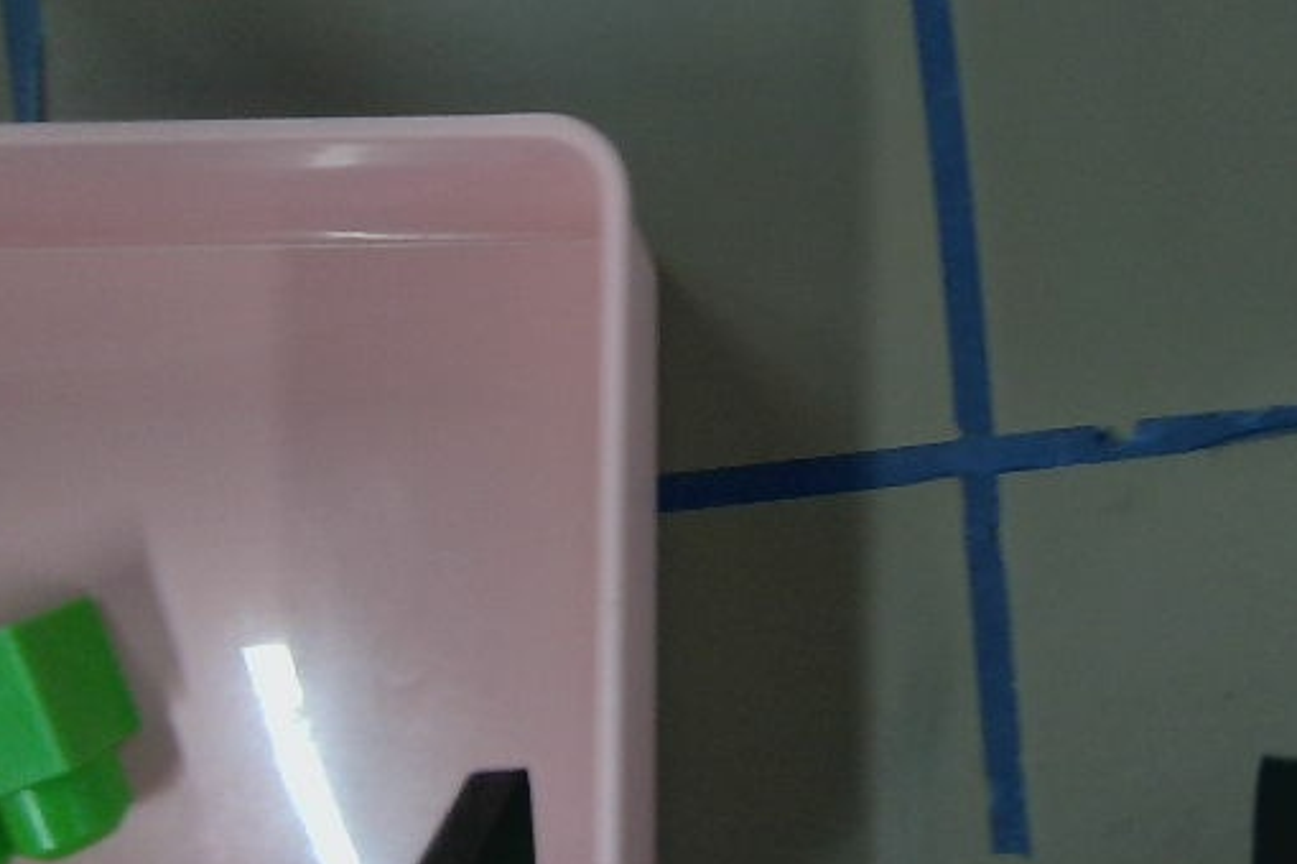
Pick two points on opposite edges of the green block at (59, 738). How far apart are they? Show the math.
Physical size ~ 5.9 cm
Edges: (59, 607), (59, 857)
Size in the image = 857 - 607 = 250 px
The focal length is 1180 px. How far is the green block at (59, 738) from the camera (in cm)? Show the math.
Depth = focal length * physical size / size in the image = 1180 * 5.9 / 250 = 27.8 cm
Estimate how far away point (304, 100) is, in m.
0.31
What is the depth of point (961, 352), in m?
0.31
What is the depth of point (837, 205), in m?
0.31
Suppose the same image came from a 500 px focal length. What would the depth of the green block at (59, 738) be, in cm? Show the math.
Depth = focal length * physical size / size in the image = 500 * 5.9 / 250 = 11.8 cm
